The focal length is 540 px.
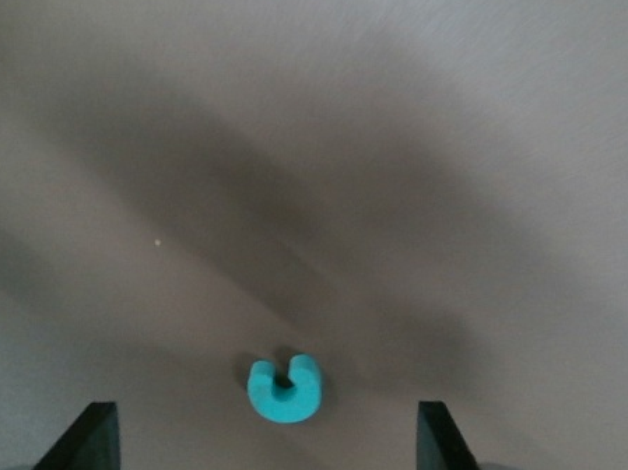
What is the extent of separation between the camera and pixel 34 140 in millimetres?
168

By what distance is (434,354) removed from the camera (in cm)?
18.5

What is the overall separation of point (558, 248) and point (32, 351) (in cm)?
18.4

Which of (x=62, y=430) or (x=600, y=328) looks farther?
(x=62, y=430)

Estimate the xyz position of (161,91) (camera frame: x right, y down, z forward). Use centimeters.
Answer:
(-4.6, -4.3, 16.1)

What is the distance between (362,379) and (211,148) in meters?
0.09

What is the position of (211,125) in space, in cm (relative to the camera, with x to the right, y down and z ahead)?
(-3.1, -3.4, 16.4)

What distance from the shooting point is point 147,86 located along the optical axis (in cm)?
16.1

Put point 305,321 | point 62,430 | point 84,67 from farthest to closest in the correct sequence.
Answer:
point 62,430 → point 305,321 → point 84,67

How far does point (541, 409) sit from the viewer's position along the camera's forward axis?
0.19 m

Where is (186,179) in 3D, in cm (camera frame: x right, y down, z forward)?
(-4.0, -1.8, 17.0)

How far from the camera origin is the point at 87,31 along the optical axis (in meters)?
0.16

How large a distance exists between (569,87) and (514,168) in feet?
0.09

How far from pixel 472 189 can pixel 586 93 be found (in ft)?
0.14

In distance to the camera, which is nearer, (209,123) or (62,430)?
(209,123)

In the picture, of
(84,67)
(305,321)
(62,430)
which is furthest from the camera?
(62,430)

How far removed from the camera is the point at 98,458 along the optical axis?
0.14 meters

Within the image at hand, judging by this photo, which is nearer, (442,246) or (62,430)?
(442,246)

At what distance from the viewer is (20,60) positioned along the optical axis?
16.0 cm

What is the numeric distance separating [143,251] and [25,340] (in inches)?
2.33

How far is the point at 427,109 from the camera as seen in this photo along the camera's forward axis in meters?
0.16

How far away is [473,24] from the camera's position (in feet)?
0.49
